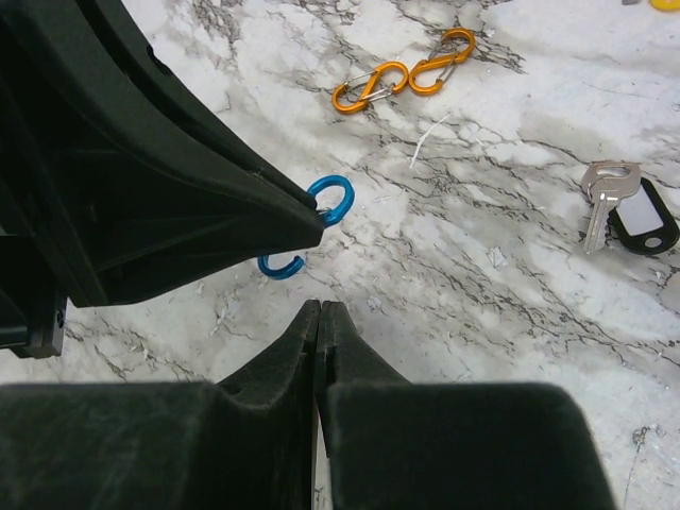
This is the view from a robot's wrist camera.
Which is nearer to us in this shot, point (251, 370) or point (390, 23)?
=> point (251, 370)
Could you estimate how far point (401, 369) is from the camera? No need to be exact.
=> 212 mm
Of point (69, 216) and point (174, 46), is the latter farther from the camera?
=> yes
